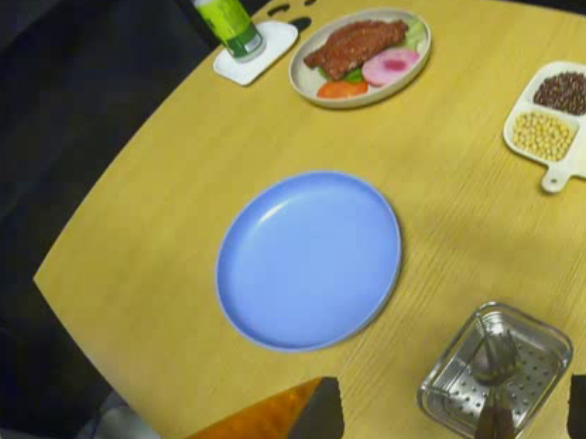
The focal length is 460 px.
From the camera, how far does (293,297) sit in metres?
0.449

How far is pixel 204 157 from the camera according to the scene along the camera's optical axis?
63.8 centimetres

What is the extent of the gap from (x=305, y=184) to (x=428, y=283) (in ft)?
0.608

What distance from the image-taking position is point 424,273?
15.93 inches

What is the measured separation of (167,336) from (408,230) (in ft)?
1.015

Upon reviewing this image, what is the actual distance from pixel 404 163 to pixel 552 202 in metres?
0.167

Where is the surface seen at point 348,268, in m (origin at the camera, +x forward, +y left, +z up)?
(0.438, -0.051, -0.054)

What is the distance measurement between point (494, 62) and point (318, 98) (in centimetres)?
22.9

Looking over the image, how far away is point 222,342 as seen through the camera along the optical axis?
18.56 inches

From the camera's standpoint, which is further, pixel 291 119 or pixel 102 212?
pixel 102 212

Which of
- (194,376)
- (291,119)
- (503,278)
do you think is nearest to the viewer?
(503,278)

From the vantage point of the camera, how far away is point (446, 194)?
43.9 cm

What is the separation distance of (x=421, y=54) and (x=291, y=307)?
0.395 meters

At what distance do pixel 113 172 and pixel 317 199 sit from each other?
41.4 cm

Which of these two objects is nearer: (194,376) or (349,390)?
(349,390)

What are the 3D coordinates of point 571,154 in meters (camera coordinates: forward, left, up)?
(0.380, -0.261, 0.073)

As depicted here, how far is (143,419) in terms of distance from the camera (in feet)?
1.596

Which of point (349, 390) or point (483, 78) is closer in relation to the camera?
point (349, 390)

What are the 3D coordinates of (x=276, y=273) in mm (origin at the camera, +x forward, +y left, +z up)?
(473, 19, -62)

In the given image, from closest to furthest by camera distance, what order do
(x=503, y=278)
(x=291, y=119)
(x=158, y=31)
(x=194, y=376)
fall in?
(x=503, y=278)
(x=194, y=376)
(x=291, y=119)
(x=158, y=31)

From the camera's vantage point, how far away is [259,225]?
512mm

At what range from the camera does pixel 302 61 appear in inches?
25.31

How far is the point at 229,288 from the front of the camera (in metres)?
0.483
